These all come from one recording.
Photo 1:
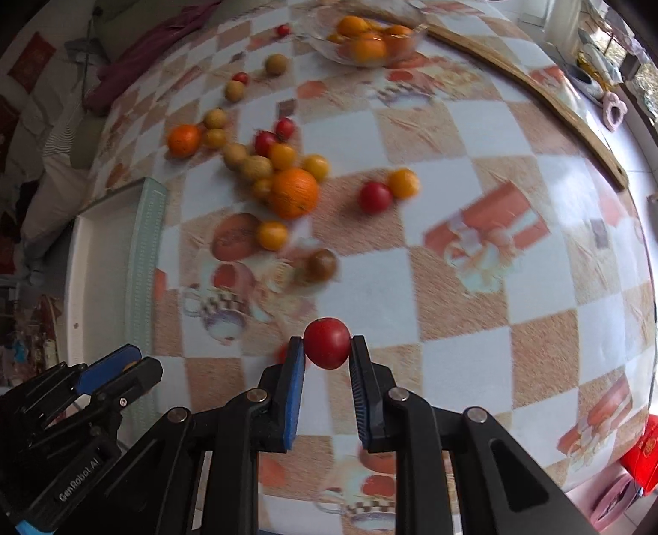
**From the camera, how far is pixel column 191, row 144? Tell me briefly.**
0.222 metres, roughly.

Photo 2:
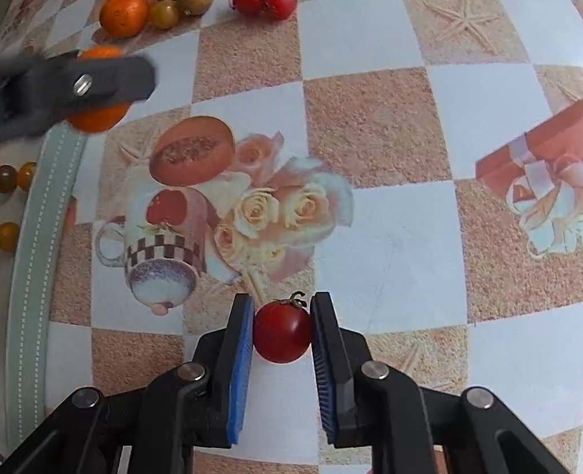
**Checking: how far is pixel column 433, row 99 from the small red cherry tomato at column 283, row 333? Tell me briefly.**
That's roughly 0.128 metres.

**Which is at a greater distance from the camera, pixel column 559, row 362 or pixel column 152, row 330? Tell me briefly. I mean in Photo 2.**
I'd go with pixel column 152, row 330.

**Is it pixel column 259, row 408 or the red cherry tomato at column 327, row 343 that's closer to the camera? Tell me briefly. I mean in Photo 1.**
It's pixel column 259, row 408.

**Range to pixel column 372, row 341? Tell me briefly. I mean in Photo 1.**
The depth is 0.166 metres.

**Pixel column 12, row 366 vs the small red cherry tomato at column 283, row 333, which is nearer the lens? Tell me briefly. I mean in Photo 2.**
The small red cherry tomato at column 283, row 333, I think.

